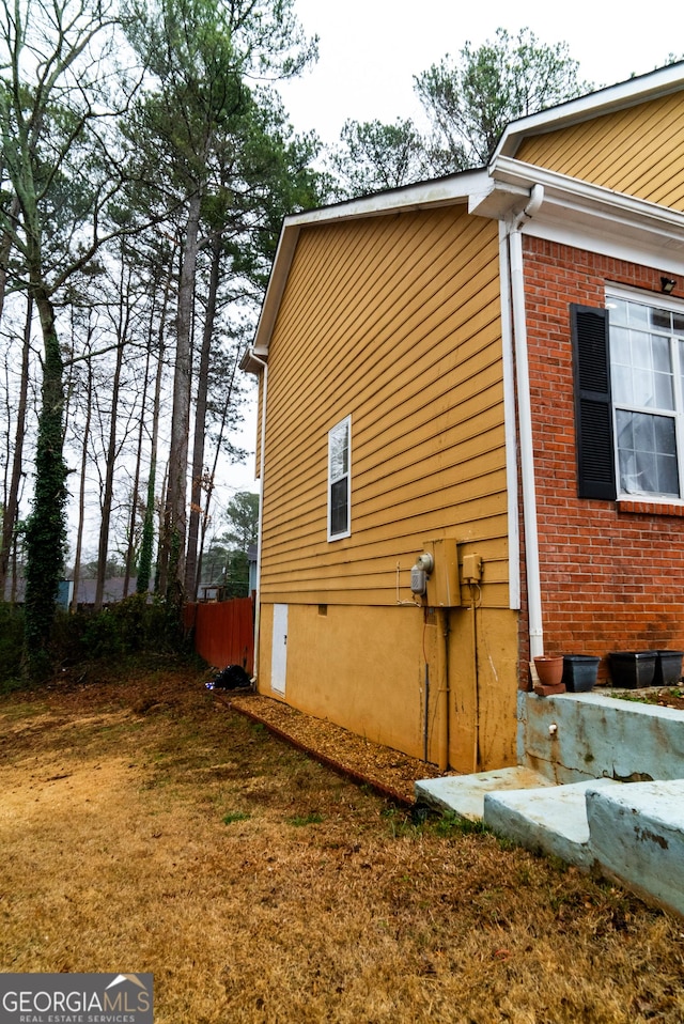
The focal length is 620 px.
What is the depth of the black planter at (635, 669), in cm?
404.3
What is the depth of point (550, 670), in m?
3.877
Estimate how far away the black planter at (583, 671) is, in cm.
393.4
